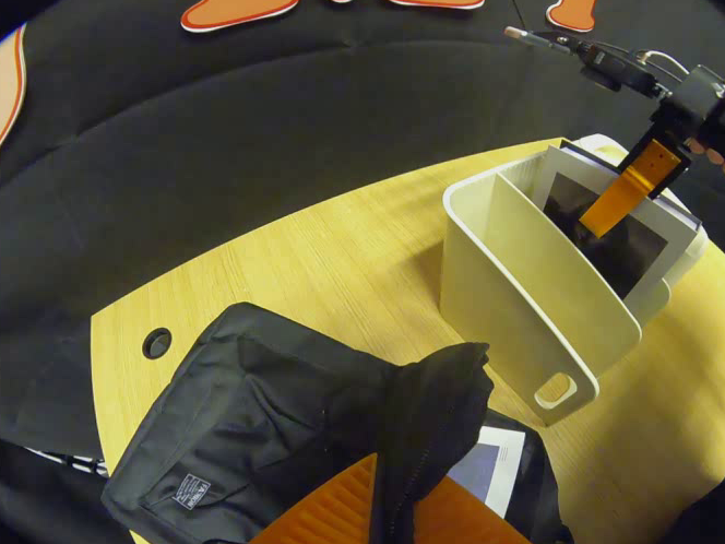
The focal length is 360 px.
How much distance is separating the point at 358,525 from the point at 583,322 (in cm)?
36.8

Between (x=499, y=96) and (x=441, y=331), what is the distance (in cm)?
50.6

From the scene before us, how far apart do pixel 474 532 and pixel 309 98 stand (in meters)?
0.515

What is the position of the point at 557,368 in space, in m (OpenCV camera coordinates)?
(0.182, 0.097, 0.277)

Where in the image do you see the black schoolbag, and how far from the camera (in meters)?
[256, 422], 0.299 meters

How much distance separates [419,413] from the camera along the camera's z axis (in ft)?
0.421

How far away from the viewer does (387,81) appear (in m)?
0.448

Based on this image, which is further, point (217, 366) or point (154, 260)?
point (154, 260)

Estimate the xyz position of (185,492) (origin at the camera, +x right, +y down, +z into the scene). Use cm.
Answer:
(-16.7, 21.4, 22.4)

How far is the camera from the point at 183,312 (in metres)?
0.516

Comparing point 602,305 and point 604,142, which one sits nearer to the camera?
point 602,305

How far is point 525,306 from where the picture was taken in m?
0.277

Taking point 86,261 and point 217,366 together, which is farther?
point 86,261

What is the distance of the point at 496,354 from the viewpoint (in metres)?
0.370

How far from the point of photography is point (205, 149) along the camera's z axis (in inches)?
16.31

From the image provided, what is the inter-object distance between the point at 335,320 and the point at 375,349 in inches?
2.92

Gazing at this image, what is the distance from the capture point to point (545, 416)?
0.332 meters

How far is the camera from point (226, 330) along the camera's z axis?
1.200ft
